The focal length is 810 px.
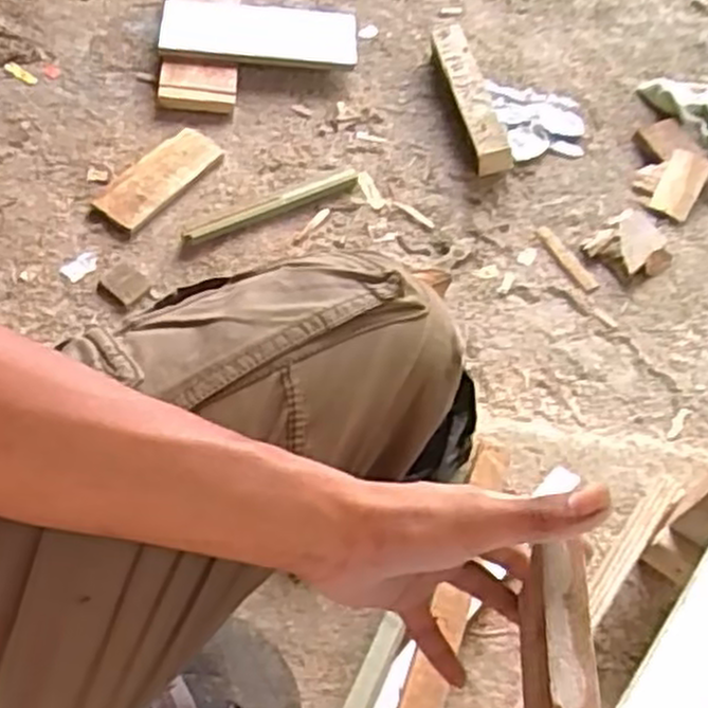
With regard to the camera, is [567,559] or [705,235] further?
[705,235]

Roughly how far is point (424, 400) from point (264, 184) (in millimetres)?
580

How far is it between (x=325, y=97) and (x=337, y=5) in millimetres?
216

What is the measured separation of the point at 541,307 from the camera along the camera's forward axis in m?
0.948

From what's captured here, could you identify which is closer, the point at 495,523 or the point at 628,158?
the point at 495,523

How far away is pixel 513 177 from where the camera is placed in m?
1.032

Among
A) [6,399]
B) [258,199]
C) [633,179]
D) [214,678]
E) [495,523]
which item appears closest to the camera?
[6,399]

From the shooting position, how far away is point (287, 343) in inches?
16.75

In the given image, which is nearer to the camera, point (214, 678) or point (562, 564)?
point (562, 564)

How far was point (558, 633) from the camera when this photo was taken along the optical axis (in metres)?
0.350

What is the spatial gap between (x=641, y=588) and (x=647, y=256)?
397 millimetres

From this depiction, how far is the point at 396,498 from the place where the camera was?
0.384m

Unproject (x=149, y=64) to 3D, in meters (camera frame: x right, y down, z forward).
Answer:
(-0.271, -0.386, 1.036)

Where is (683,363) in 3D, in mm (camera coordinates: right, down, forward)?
(358, 8, 937)

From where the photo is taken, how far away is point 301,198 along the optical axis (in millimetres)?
958

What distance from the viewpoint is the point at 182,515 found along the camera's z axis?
1.156 ft

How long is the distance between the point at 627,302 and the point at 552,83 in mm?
360

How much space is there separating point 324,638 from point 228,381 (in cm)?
37.9

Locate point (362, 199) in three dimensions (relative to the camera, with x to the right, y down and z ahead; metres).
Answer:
(0.009, -0.189, 0.982)

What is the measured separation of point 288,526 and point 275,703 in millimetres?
347

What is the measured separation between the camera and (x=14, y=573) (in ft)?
1.162

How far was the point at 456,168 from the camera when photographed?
1031 millimetres

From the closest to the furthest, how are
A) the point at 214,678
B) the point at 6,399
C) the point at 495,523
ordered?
the point at 6,399 → the point at 495,523 → the point at 214,678
